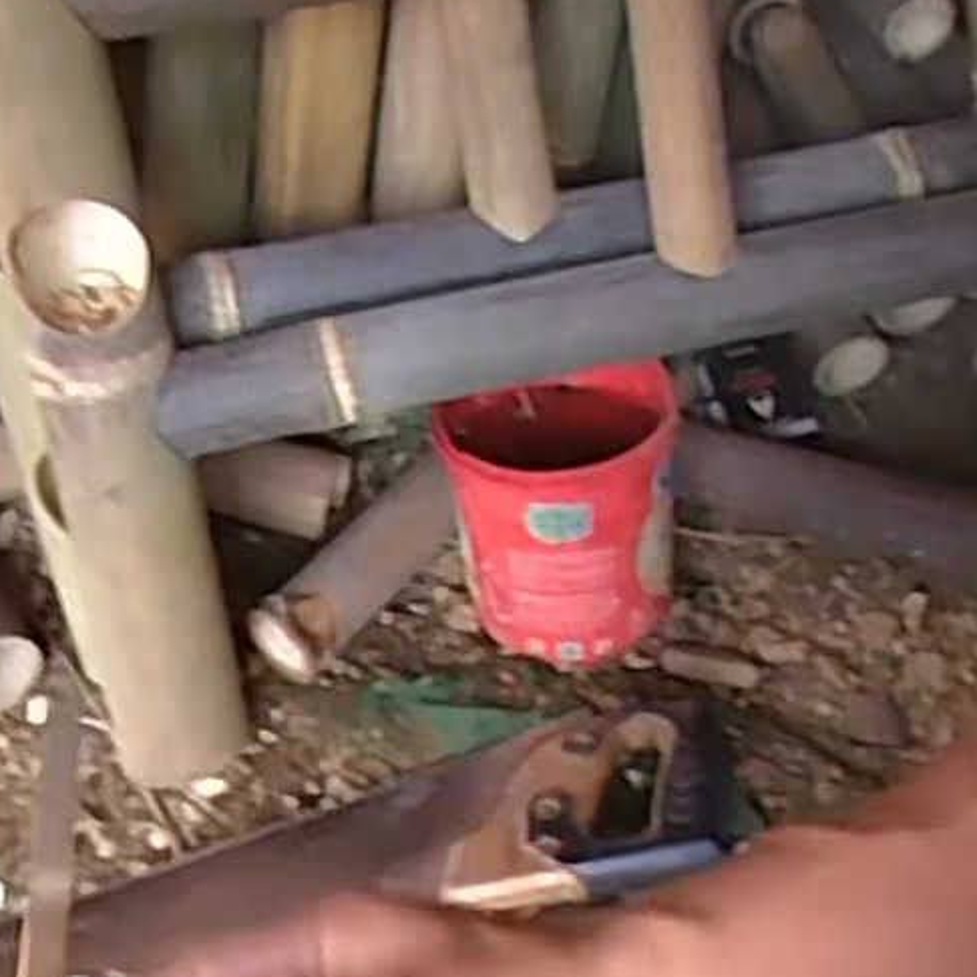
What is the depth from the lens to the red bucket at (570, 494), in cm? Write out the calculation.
Edge pixels: (558, 378), (558, 666)
True size across the line of sight ≈ 17.8 cm
Size in pixels = 666 - 378 = 288 px
Focal length ≈ 1420 px
Depth = focal length * true size / size in pixels = 1420 * 17.8 / 288 = 87.8 cm
